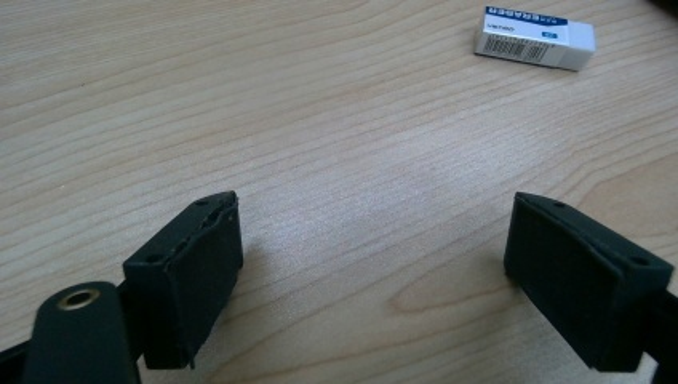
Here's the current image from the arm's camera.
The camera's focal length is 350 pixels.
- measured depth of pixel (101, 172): 11.9 cm
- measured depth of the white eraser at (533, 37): 13.4 cm
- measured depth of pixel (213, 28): 15.5 cm
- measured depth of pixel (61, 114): 13.2 cm
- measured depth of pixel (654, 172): 11.8 cm
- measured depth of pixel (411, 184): 11.6 cm
